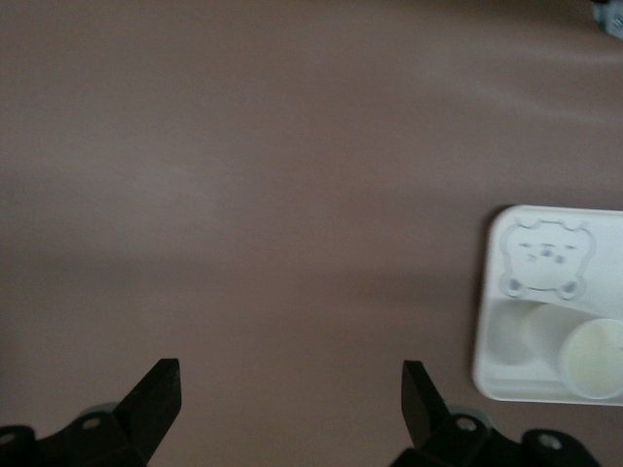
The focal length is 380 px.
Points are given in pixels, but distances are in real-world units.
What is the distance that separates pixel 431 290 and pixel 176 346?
11.58 inches

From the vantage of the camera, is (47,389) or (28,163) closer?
(28,163)

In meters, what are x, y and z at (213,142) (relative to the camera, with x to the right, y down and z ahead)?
(-0.107, -0.101, 0.400)

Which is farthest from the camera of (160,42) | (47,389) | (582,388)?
(47,389)

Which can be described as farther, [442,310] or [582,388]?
[442,310]

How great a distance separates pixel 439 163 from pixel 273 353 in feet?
0.92

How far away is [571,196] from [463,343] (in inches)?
7.98

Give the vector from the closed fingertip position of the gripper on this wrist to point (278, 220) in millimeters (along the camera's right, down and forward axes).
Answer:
(-28, -81, 246)

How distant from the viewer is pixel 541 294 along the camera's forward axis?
1.384ft

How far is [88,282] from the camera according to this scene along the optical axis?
0.41 metres

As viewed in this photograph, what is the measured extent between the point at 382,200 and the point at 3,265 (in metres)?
0.42

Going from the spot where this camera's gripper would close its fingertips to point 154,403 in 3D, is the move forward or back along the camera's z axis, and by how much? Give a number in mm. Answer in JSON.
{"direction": "back", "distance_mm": 36}

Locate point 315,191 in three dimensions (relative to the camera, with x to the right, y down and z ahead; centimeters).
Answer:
(0.1, -5.0, 40.7)

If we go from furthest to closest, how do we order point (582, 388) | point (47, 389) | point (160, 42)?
point (47, 389)
point (160, 42)
point (582, 388)

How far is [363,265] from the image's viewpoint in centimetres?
41.7

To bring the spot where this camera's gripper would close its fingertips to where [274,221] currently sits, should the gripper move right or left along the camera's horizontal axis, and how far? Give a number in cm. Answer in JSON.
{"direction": "left", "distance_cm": 3.4}

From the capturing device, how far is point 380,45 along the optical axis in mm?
392

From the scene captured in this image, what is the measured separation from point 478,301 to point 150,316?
36.9 cm

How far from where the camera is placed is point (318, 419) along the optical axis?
0.44 m

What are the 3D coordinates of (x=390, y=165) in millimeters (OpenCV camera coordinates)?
(82, -77, 406)

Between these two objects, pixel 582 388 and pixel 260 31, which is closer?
pixel 582 388

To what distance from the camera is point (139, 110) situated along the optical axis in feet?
1.30

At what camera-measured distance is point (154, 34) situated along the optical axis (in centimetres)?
38.7

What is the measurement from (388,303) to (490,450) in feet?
1.07

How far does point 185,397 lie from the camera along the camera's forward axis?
17.00 inches

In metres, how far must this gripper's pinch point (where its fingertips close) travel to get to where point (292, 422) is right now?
0.31

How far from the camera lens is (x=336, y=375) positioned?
0.43m
